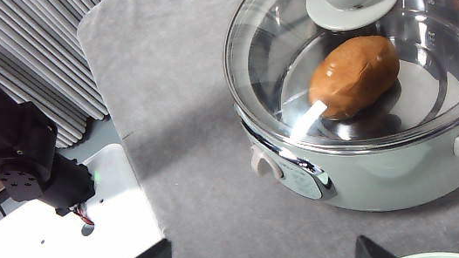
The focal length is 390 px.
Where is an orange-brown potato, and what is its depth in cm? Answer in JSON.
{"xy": [354, 77], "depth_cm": 34.3}
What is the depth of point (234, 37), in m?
0.369
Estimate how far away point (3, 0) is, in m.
1.225
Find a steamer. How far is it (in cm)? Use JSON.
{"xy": [387, 174], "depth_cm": 29.5}
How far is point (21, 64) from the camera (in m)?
1.374
